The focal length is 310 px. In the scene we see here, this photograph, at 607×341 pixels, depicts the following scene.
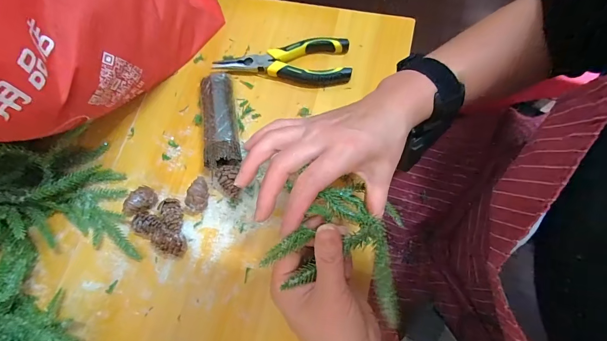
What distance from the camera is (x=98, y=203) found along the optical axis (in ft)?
1.08

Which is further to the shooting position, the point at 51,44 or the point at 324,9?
the point at 324,9

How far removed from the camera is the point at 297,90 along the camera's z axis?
14.38 inches

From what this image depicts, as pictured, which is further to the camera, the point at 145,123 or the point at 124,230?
the point at 145,123

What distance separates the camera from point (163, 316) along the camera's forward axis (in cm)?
29.6

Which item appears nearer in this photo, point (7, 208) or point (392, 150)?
point (392, 150)

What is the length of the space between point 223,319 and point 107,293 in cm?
12.0

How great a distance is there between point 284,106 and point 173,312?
0.794 feet

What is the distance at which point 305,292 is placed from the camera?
0.736 ft

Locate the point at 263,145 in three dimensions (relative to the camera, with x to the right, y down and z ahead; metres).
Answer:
(-0.030, -0.019, 0.238)

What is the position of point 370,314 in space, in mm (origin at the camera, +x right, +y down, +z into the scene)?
(52, 111, 241)

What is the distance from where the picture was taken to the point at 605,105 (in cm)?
18.5

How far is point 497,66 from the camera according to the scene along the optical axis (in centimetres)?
28.4

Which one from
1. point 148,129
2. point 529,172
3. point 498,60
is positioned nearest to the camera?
point 529,172

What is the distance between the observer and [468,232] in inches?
13.68

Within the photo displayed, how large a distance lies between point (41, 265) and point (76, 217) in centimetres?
5.7

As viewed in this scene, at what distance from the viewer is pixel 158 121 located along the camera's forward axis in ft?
1.20

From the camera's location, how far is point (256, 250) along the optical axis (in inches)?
12.16

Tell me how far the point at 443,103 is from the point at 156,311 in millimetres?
326

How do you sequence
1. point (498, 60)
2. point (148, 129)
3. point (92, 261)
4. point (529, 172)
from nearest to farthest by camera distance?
point (529, 172)
point (498, 60)
point (92, 261)
point (148, 129)

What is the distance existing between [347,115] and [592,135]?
0.500 ft

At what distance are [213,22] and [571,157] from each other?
386 mm

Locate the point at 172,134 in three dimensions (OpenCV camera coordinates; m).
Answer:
(-0.150, -0.041, 0.357)
